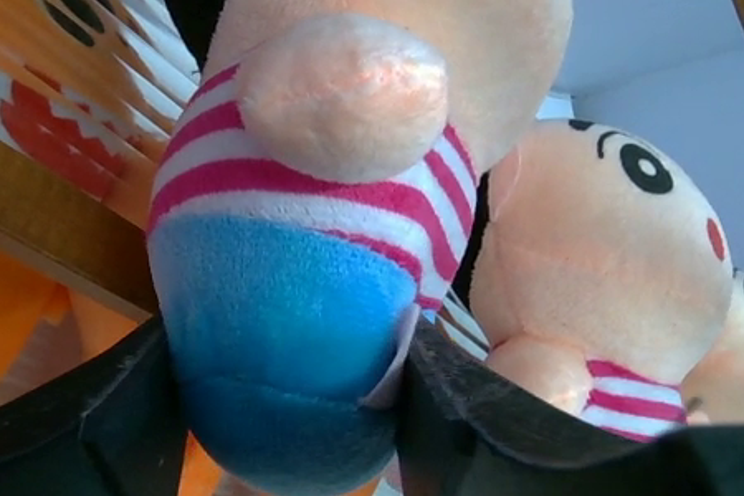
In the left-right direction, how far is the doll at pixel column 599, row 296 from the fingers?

93mm to the right

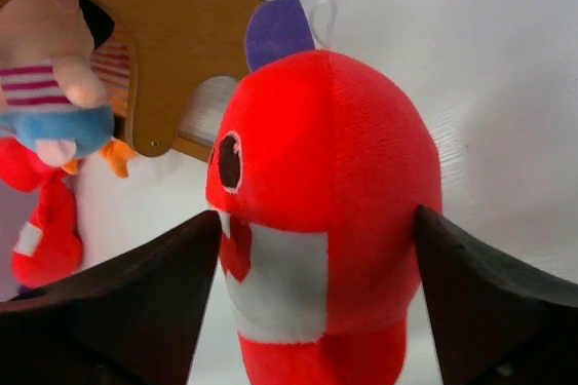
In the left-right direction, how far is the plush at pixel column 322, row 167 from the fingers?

3mm to the right

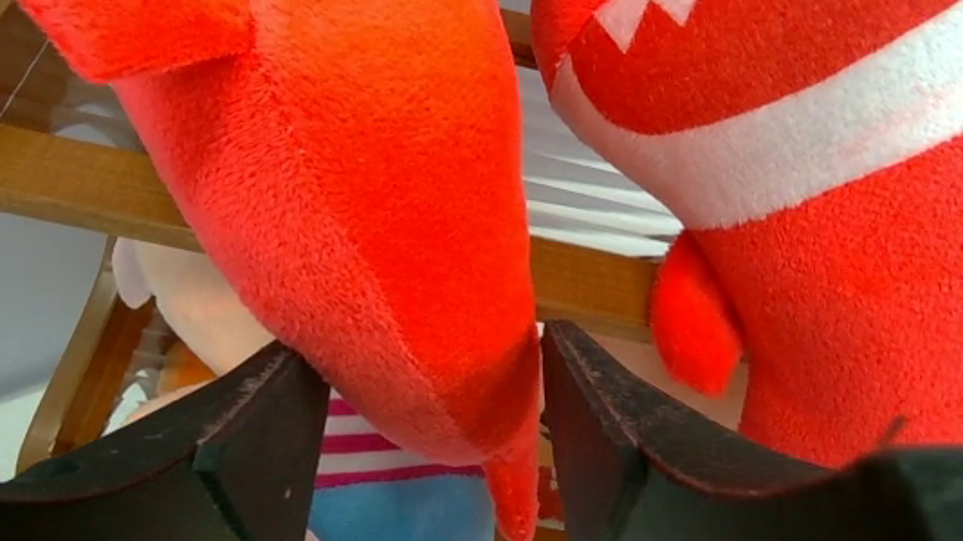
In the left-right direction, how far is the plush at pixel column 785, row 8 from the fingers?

62mm to the right

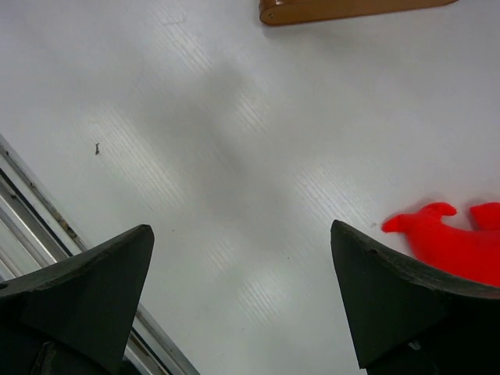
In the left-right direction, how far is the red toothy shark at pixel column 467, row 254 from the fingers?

191mm to the right

